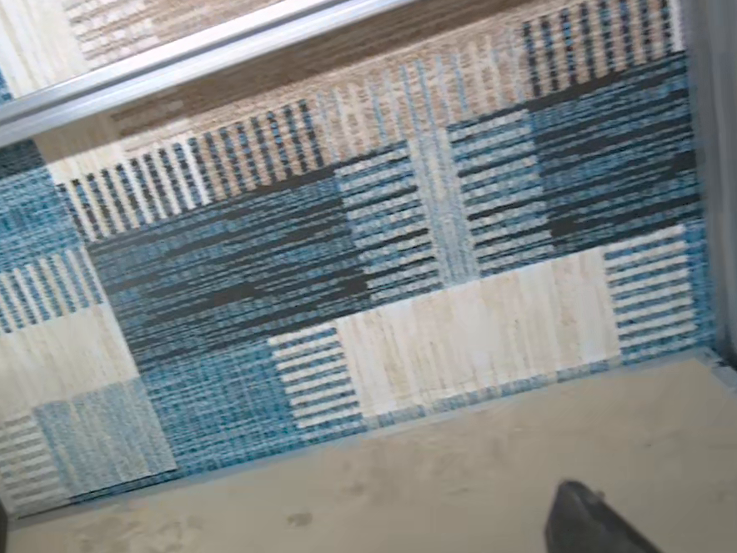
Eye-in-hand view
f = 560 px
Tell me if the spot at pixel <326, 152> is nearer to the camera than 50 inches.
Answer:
yes
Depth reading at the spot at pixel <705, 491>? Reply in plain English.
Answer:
Looking through the camera, the spot at pixel <705, 491> is about 18.3 inches away.
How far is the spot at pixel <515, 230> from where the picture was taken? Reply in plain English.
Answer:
The distance from the camera to the spot at pixel <515, 230> is 21.6 inches.
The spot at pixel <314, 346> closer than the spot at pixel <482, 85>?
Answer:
no
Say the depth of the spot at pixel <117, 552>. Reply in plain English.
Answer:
The distance from the camera to the spot at pixel <117, 552> is 20.8 inches.
